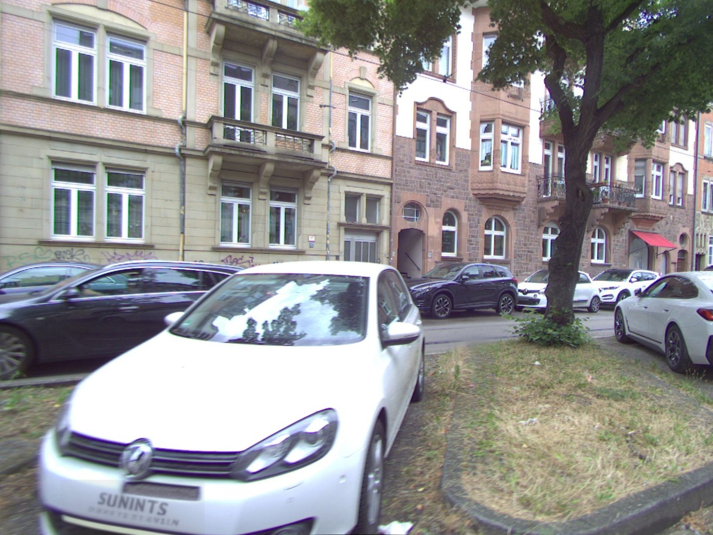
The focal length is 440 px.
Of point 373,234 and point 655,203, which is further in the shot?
point 655,203

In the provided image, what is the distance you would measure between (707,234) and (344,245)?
2827 cm

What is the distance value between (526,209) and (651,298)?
14.4 metres

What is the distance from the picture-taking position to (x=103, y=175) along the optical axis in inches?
501

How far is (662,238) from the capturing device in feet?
84.4

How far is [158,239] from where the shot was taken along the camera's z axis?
1327cm

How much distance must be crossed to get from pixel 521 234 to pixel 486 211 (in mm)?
2529

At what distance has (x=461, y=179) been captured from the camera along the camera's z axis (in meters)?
19.0

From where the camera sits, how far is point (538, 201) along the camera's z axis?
21.1 m

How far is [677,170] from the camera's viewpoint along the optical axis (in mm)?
28136

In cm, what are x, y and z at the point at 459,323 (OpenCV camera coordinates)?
(267, 138, 1128)

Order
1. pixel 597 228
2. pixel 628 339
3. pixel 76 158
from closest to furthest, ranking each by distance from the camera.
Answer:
1. pixel 628 339
2. pixel 76 158
3. pixel 597 228

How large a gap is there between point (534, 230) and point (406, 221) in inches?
301

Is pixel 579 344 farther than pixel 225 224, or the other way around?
pixel 225 224

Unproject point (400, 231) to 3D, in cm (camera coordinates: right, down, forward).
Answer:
(198, -154, 1965)

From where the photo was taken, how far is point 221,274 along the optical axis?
11.9ft

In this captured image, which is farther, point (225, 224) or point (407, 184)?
point (407, 184)

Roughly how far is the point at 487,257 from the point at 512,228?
6.82 ft

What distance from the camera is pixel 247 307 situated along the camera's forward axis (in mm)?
4187

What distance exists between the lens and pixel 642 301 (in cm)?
763

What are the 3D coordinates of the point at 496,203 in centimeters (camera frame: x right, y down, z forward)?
(638, -281, 1998)

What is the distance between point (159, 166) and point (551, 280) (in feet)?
37.1

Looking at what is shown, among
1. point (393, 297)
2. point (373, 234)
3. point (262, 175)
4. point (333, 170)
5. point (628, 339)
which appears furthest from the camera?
point (373, 234)
